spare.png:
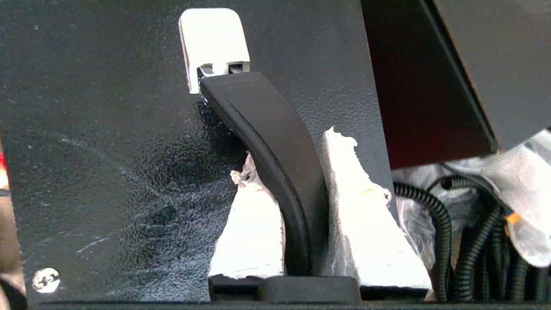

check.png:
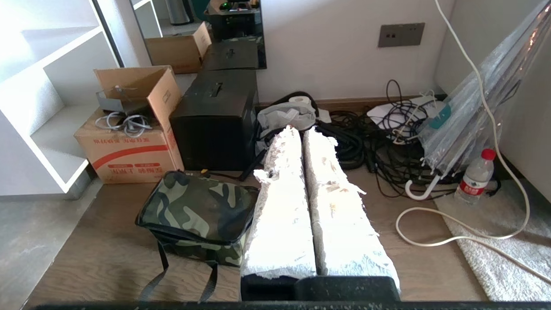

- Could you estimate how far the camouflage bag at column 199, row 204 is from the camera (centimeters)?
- ~77.7 centimetres.
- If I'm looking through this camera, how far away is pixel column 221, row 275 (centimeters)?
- ~79.6 centimetres.
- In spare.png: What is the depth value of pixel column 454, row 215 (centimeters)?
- ~46.9 centimetres.
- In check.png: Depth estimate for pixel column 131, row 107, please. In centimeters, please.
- ~100.1 centimetres.
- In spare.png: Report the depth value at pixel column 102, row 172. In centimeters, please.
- ~12.0 centimetres.
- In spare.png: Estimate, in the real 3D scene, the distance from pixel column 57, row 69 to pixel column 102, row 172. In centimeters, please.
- ~4.8 centimetres.
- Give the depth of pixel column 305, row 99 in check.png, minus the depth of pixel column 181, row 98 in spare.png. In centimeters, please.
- 118.2 centimetres.
